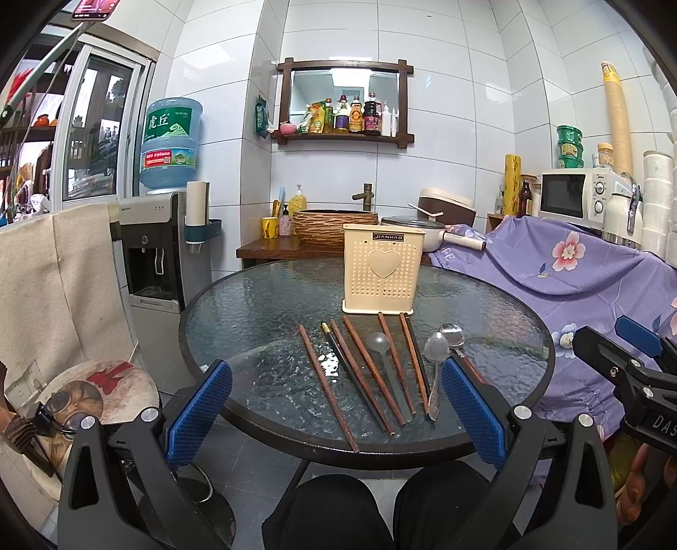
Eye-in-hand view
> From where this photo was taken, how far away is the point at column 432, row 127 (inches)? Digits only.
47.4
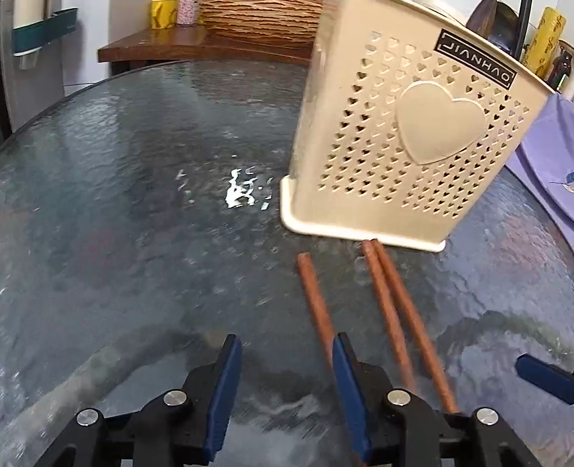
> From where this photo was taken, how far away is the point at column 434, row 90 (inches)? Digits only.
5.0
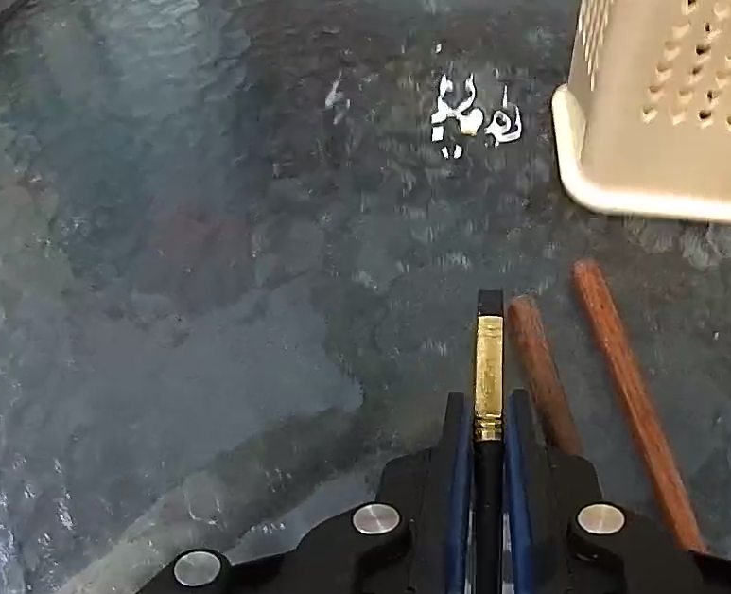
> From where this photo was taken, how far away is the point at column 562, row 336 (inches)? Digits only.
5.7
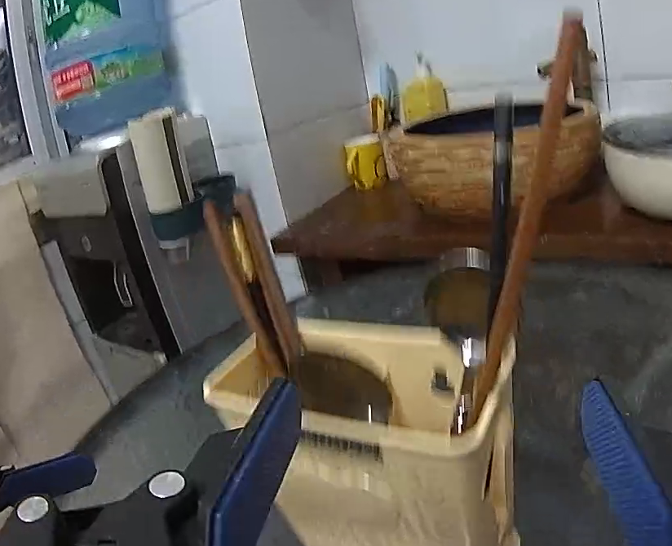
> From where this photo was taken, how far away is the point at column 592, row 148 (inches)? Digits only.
28.4
